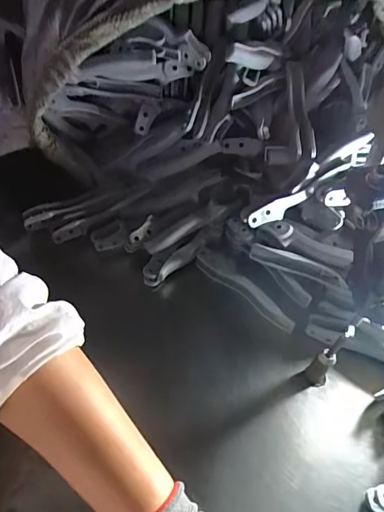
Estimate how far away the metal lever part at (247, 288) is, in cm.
44.4
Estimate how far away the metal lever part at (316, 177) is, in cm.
44.9
